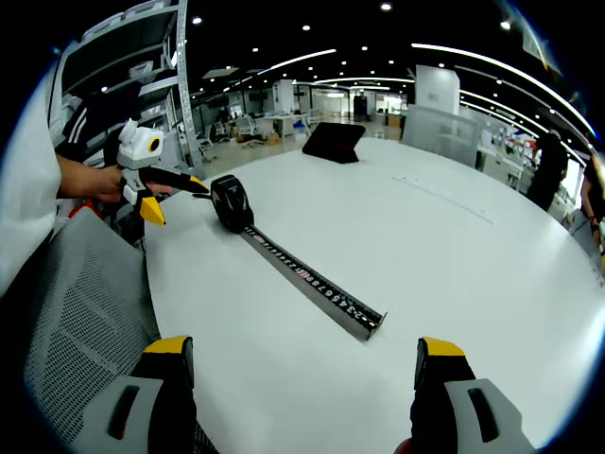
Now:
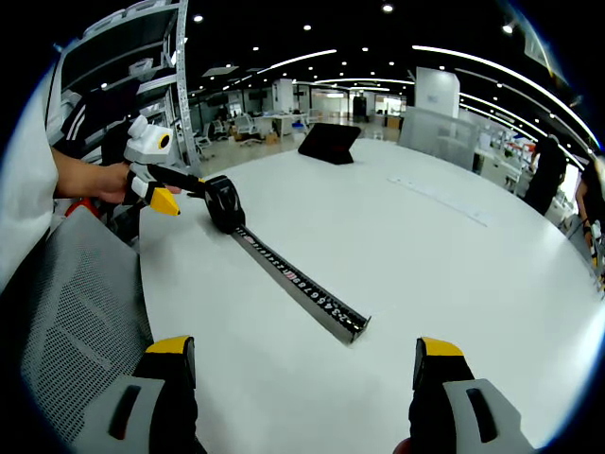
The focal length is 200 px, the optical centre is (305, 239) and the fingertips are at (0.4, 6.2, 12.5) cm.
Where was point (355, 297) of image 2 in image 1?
[369, 294]
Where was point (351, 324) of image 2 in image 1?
[366, 321]
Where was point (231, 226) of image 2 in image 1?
[239, 226]
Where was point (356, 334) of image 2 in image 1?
[373, 330]
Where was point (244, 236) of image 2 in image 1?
[253, 236]
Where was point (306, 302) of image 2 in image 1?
[321, 300]
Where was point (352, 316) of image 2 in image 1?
[367, 313]
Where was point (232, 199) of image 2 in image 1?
[240, 198]
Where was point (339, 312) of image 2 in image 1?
[354, 309]
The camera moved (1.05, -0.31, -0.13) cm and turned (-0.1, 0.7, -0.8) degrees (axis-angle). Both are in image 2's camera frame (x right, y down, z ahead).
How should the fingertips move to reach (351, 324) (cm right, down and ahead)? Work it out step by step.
Match in image 1: (366, 321)
Lens distortion: too large to triangulate
Depth ≈ 16.9 cm
Right of the camera ≈ 4.2 cm
Down from the camera ≈ 7.8 cm
From the fingertips = (right, down, depth) − fingertips = (4.2, 7.8, 16.9) − (0.4, 6.2, 12.5) = (3.8, 1.6, 4.4) cm
Would closing now pinch that exact spot? no
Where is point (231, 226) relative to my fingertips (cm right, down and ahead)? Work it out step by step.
Match in image 1: (239, 226)
Lens distortion: small
Without the rotation = (239, 226) rotated by (0.1, -0.7, 0.8) degrees = (236, 225)
Parallax in x = 236 − 231 = 5 px, too small to triangulate
Depth ≈ 30.3 cm
Right of the camera ≈ -11.8 cm
Down from the camera ≈ -2.1 cm
From the fingertips = (right, down, depth) − fingertips = (-11.8, -2.1, 30.3) − (0.4, 6.2, 12.5) = (-12.2, -8.3, 17.8) cm
Would closing now pinch that exact spot? no
